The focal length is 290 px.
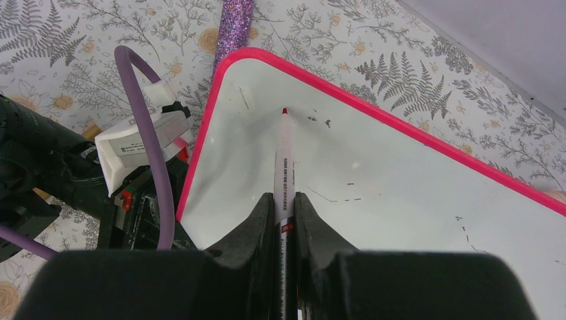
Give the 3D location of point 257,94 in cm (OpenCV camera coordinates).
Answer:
(-1.8, -4.3, 17.9)

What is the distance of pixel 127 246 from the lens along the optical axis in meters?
0.252

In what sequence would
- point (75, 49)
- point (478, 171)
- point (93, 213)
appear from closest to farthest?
point (478, 171), point (93, 213), point (75, 49)

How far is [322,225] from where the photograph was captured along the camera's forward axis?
9.9cm

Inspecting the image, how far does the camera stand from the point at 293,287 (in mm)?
95

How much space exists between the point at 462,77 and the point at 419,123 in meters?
0.115

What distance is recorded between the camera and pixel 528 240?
19.0 cm

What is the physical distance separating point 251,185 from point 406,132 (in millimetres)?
114

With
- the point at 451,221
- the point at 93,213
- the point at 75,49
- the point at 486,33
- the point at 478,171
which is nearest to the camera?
the point at 478,171

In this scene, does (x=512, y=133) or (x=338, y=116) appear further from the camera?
(x=512, y=133)

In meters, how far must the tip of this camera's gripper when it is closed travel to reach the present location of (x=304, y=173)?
0.056

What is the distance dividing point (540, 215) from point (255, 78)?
0.198 meters

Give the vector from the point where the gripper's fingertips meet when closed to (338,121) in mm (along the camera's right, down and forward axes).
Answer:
(33, -44, 28)

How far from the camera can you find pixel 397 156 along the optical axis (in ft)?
0.594

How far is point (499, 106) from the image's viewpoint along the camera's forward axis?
18.03 inches

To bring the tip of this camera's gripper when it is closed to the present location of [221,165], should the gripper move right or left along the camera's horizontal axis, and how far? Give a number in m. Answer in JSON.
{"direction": "left", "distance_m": 0.047}

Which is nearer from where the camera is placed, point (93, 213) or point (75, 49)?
point (93, 213)

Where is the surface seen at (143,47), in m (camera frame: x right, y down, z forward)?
(-0.196, -0.160, 0.394)

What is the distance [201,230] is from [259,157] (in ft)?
0.337

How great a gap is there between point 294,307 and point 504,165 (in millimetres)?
488

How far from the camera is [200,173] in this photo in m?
0.224

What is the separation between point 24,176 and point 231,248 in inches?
8.51

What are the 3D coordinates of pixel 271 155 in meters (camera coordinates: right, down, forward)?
(-0.010, -0.006, 0.200)

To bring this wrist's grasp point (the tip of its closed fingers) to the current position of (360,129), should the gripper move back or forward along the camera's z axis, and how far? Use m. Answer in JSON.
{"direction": "forward", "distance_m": 0.028}

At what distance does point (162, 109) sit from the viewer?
21.5 centimetres

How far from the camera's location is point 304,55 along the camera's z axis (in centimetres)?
42.5
